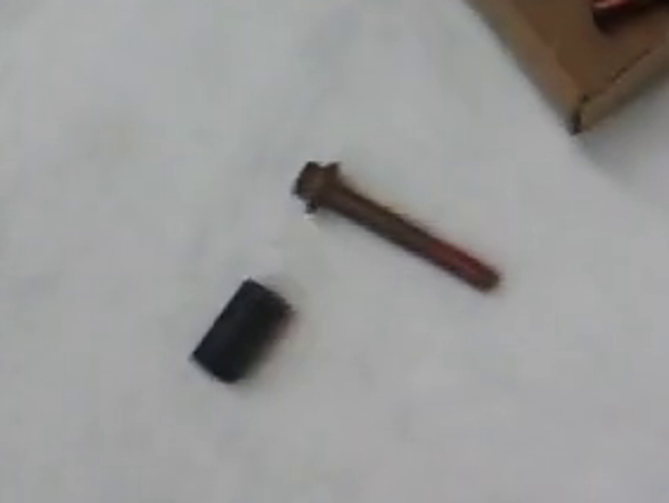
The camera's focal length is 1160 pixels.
Looking through the camera, point (544, 209) is about 32.2 cm away.
Taking depth into account, point (43, 74) and point (525, 259) are 14.8 cm apart.
The distance from the camera to point (523, 119) is 32.5 cm.
Point (525, 259) has a depth from the camera of 32.2 cm.
